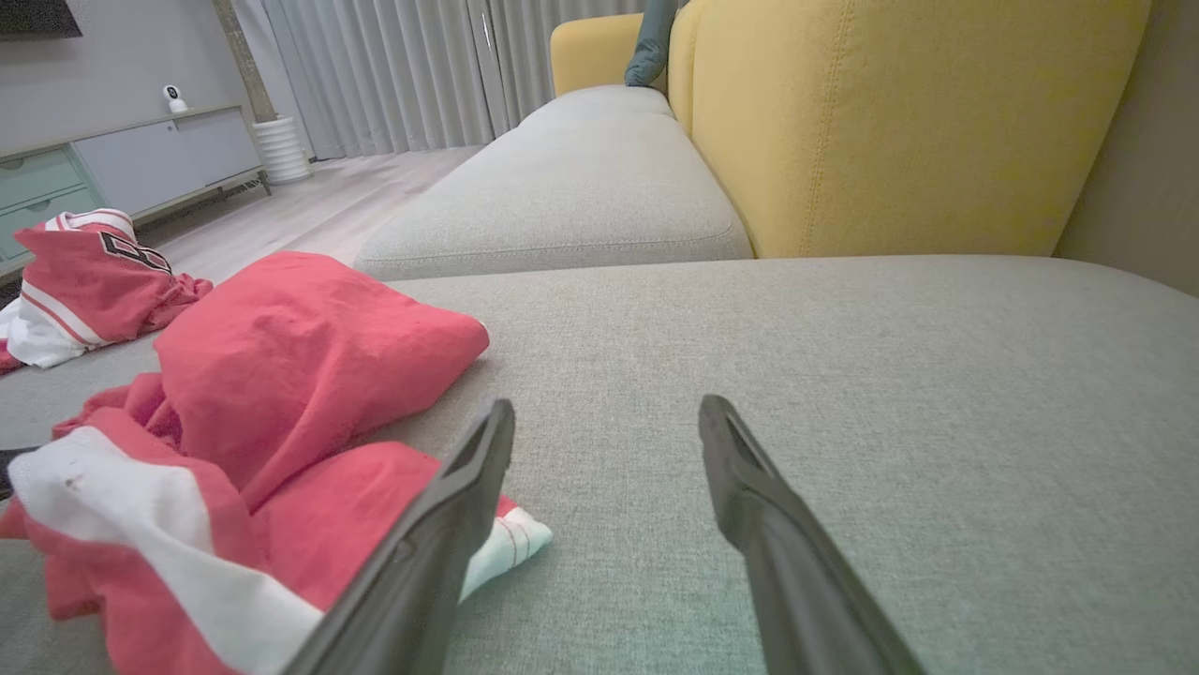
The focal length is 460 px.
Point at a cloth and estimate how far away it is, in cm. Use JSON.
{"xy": [198, 512], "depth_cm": 12.2}
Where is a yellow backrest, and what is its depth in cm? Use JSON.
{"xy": [893, 120], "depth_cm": 42.7}
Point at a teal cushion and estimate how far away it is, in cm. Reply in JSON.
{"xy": [647, 64], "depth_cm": 204.7}
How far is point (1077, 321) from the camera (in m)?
0.27
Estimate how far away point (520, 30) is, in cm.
312.1
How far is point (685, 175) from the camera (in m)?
0.75
